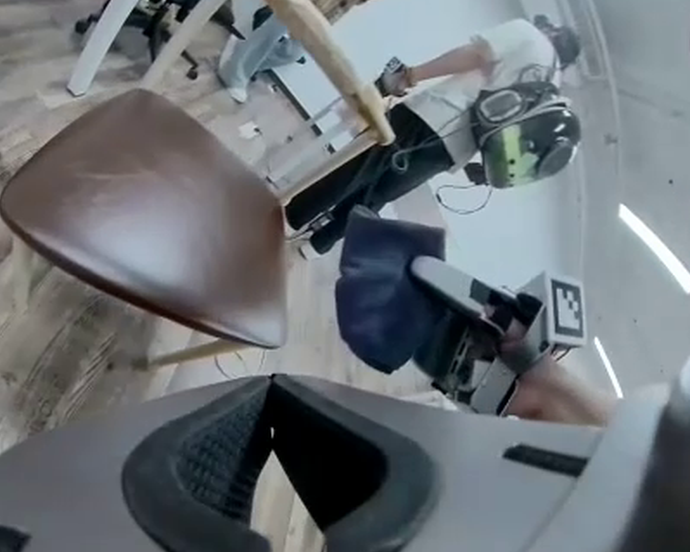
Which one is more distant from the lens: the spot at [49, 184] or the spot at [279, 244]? spot at [279, 244]
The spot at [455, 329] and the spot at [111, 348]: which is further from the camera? spot at [111, 348]
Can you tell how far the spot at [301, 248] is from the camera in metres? 1.411
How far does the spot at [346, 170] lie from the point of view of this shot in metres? 1.131
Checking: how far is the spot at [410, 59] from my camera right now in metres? 2.360
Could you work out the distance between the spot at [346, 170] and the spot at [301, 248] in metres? 0.494
